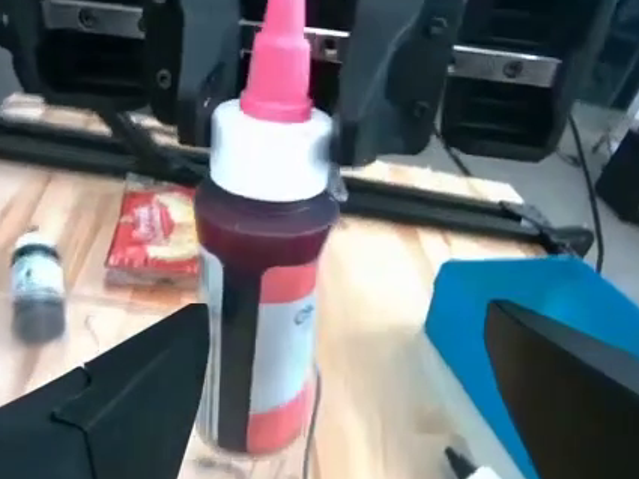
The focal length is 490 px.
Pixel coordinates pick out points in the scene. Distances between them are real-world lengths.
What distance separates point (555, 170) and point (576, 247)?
3.37 m

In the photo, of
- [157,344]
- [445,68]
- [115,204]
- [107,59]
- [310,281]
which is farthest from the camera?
[115,204]

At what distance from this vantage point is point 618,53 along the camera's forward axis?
4.46 metres

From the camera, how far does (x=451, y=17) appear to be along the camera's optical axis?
14.1cm

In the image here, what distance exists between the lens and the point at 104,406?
2.46 inches

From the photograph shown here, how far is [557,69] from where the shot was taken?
16.1 cm

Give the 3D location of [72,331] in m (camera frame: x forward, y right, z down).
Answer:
(0.355, -0.182, 0.068)

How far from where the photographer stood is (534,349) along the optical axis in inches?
3.43

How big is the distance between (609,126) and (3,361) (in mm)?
5079

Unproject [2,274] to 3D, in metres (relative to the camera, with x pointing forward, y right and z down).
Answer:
(0.384, -0.254, 0.028)

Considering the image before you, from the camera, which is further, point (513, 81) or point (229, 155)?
point (513, 81)

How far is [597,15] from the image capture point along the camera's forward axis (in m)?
0.15

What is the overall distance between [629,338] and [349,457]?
30.3 centimetres

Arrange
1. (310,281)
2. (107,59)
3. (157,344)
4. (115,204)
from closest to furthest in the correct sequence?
(157,344), (310,281), (107,59), (115,204)

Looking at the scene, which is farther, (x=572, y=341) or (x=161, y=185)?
(x=161, y=185)

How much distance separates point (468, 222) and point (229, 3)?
549mm

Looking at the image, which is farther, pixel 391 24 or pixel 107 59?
pixel 107 59

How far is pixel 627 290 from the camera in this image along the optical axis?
240.9cm

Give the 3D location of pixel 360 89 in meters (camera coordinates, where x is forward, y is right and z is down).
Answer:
(0.102, 0.008, -0.031)

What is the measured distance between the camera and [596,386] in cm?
7.2

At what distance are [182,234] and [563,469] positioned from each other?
423 millimetres

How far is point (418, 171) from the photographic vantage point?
749 mm

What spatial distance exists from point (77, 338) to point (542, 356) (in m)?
0.34
